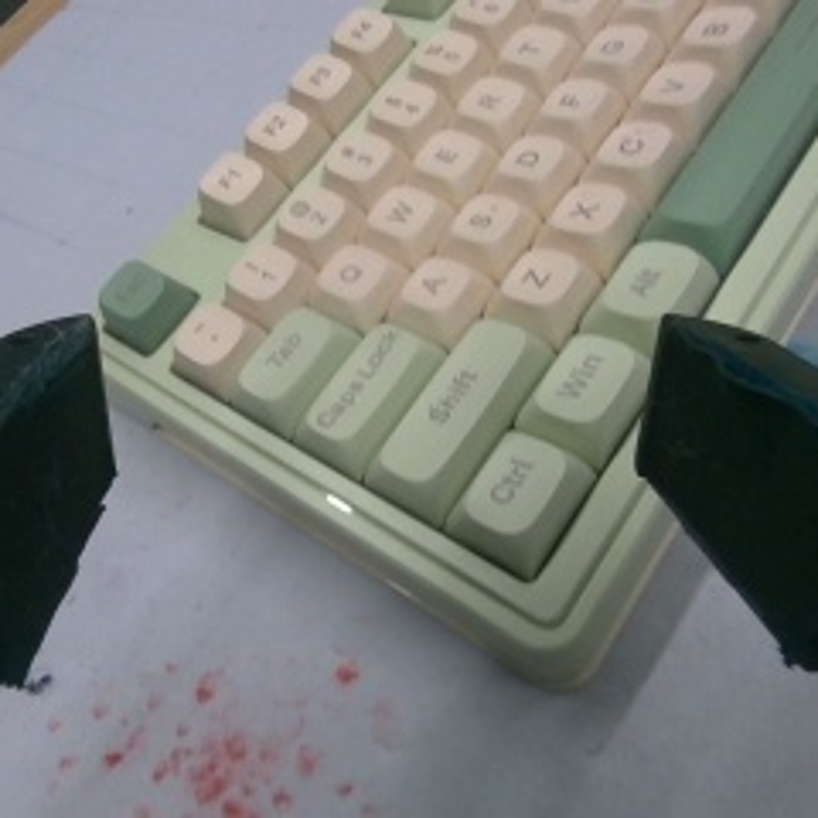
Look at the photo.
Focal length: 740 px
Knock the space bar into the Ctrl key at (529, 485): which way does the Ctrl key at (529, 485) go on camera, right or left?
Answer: left
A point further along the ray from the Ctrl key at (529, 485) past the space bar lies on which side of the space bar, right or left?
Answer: right
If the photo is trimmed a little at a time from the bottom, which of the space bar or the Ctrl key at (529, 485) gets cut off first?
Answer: the Ctrl key
